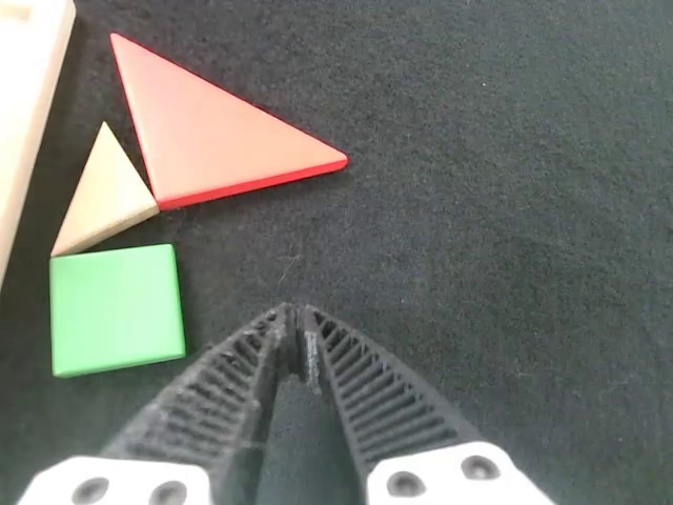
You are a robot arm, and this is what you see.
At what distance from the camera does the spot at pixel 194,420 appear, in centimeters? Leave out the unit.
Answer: 8.8
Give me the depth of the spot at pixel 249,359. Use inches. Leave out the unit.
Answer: 4.3
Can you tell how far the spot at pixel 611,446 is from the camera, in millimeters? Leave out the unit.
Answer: 169
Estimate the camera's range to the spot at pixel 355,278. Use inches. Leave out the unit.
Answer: 6.5
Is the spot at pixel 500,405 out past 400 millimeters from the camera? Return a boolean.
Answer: false
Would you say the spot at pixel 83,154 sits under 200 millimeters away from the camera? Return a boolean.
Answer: true
